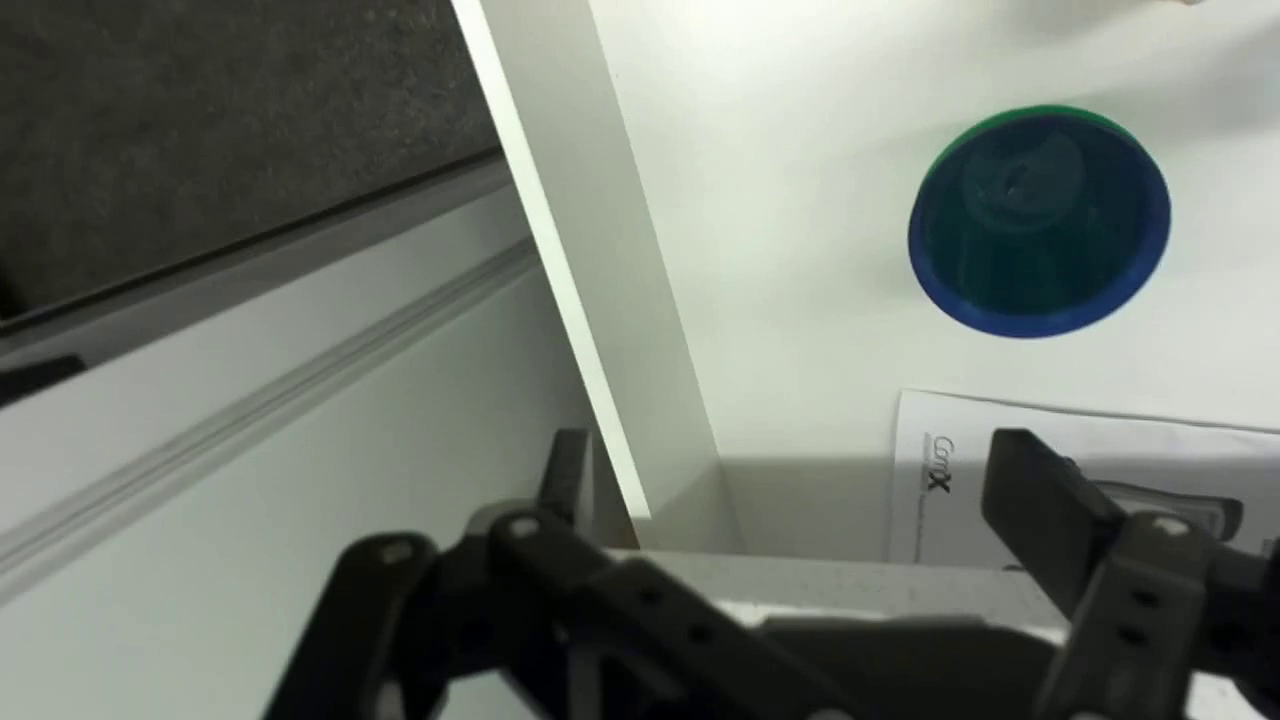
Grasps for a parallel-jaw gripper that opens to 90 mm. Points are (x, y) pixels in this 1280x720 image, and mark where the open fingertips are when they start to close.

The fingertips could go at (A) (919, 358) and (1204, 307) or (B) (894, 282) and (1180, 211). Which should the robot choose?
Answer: B

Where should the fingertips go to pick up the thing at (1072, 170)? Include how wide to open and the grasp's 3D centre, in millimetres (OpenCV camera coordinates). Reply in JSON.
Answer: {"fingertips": [[888, 222], [1174, 221]], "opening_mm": 90, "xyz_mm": [135, -50, 261]}

